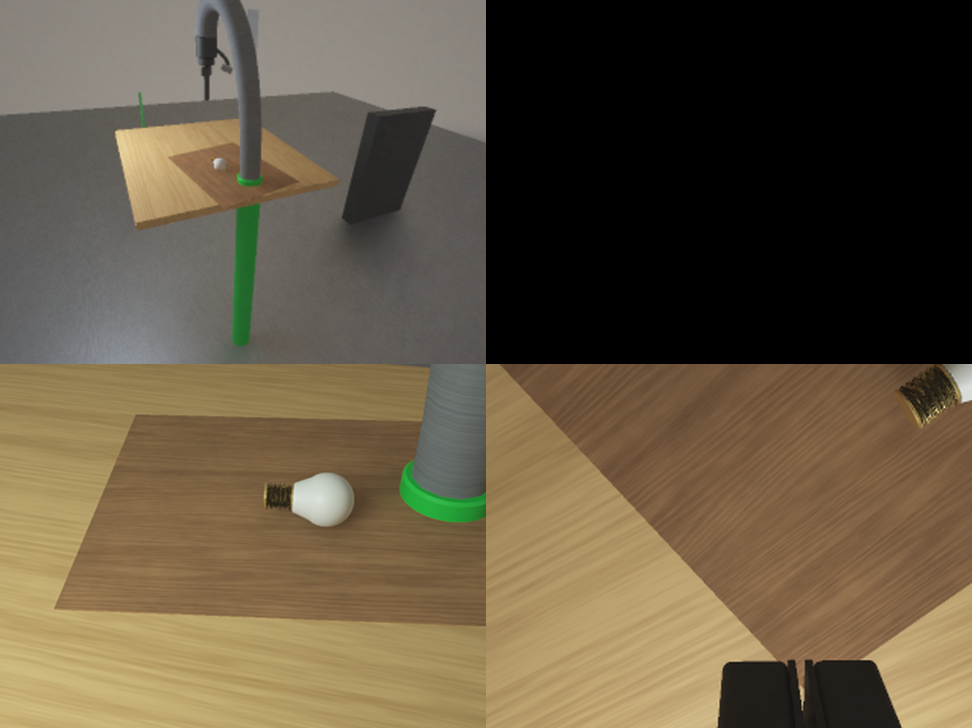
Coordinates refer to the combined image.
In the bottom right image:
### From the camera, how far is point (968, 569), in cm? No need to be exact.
approx. 35 cm

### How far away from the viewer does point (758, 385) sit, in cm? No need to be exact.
approx. 32 cm

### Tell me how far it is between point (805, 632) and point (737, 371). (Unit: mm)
approx. 173 mm

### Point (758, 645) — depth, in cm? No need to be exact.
approx. 38 cm

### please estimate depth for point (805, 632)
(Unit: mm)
approx. 371 mm

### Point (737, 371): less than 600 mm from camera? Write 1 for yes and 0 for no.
1

